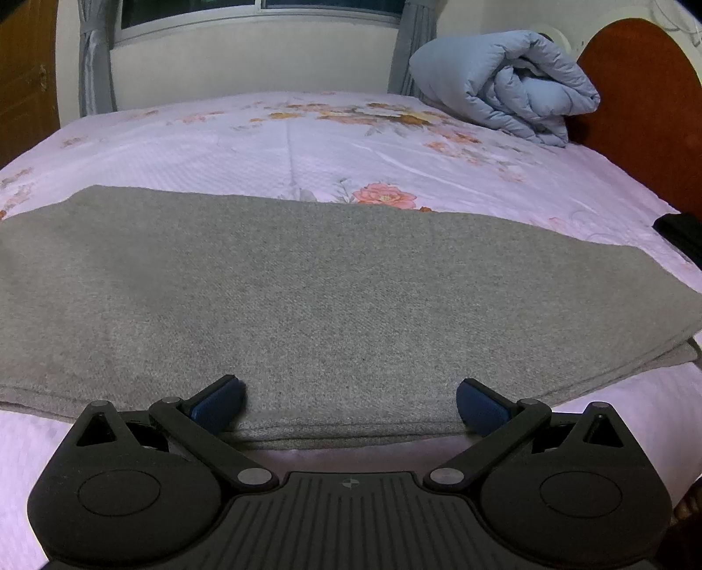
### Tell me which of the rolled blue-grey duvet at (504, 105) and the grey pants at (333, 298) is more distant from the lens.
The rolled blue-grey duvet is further.

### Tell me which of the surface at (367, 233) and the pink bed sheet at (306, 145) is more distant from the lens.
The pink bed sheet at (306, 145) is further.

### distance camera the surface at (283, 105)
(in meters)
Its depth is about 0.700 m.

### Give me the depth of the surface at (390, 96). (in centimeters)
I'd say 105.2 cm.

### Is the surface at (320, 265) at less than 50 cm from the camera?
yes

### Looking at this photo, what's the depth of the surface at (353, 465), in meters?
0.118 m or so.

